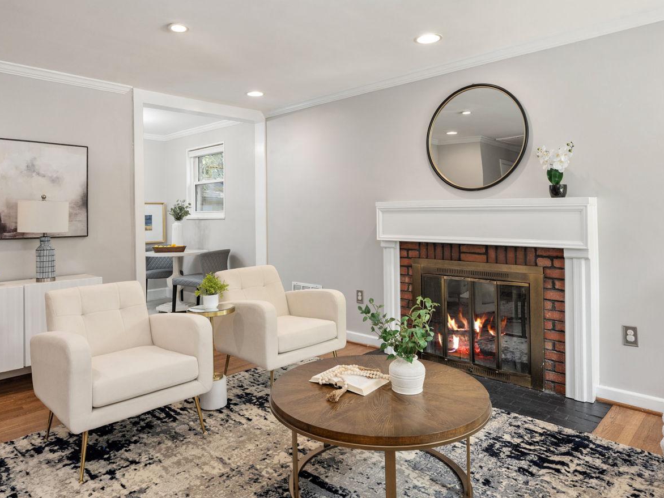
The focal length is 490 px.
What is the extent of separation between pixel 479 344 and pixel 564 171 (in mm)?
1414

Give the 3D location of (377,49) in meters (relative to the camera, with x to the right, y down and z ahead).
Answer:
(0.32, -1.45, 3.42)

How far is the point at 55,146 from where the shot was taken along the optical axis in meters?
3.84

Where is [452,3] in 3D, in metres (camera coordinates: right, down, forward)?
(0.68, -1.39, 2.66)

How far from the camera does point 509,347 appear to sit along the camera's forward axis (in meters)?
3.64

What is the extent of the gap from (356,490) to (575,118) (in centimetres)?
263

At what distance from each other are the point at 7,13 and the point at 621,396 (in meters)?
4.33

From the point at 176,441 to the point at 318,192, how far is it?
2.80 m

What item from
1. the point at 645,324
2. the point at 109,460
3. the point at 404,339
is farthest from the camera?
the point at 645,324

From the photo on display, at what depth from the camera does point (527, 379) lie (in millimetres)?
3524

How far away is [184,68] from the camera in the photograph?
3754 millimetres

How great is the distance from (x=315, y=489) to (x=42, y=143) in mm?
3295

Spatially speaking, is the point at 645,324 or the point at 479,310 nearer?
the point at 645,324

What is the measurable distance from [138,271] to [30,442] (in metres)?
1.93

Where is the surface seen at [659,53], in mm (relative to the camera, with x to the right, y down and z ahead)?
(1937, -1166, 2860)

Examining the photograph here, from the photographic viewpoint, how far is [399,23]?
2.95 meters

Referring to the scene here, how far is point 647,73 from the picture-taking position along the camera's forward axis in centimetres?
291

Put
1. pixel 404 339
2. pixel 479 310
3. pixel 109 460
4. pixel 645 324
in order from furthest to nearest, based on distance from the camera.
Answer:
pixel 479 310 > pixel 645 324 > pixel 109 460 > pixel 404 339

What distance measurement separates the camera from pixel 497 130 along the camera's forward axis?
11.8 ft

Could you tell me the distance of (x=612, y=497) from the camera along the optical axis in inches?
85.7

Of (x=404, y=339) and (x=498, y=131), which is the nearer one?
(x=404, y=339)

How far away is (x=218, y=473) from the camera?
2.40 meters

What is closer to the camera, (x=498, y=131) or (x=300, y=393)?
(x=300, y=393)
